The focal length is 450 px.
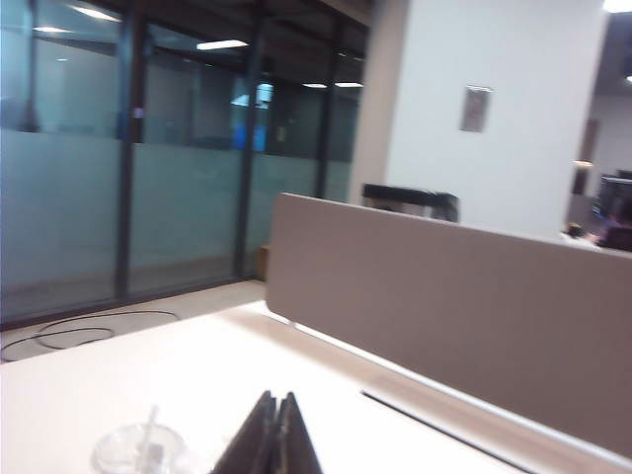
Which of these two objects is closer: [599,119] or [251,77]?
[251,77]

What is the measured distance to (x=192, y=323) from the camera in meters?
1.131

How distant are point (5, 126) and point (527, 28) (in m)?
2.790

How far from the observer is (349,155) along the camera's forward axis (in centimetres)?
456.6

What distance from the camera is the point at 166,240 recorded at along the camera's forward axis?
3305 mm

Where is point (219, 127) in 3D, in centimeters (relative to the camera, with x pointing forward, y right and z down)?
(350.5, -79.4, -83.9)

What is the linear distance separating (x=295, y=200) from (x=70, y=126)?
7.297 feet

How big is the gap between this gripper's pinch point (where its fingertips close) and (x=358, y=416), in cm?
76.1

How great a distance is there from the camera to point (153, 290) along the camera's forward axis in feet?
10.729

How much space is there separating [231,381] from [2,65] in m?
2.482

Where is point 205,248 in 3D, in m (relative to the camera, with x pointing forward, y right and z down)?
(3.588, -0.925, 0.102)

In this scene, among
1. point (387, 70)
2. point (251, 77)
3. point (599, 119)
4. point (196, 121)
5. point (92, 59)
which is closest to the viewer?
point (387, 70)

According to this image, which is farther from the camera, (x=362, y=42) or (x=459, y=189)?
(x=362, y=42)

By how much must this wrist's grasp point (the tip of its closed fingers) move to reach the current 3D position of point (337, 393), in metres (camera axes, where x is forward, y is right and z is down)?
(0.773, 0.039, 0.268)

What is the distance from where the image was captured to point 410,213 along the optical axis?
135.1 centimetres

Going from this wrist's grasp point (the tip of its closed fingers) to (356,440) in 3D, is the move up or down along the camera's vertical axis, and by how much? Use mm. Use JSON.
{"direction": "down", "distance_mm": 294}

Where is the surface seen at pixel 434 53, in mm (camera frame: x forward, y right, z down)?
(2207, 554, -890)

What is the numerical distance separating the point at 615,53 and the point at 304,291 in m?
4.368

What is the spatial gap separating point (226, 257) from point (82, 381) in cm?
297.2

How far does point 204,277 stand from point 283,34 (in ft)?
7.004

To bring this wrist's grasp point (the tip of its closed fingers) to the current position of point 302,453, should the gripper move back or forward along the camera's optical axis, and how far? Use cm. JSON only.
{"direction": "back", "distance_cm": 1.8}

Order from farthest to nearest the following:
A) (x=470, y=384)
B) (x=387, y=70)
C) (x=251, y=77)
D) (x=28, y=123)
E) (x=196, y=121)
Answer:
(x=251, y=77), (x=196, y=121), (x=28, y=123), (x=387, y=70), (x=470, y=384)

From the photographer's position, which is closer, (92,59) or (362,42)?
(92,59)

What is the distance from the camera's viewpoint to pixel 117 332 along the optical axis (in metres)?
2.650

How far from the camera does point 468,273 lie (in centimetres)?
84.9

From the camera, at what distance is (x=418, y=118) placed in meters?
2.250

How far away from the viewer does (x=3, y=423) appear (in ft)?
2.215
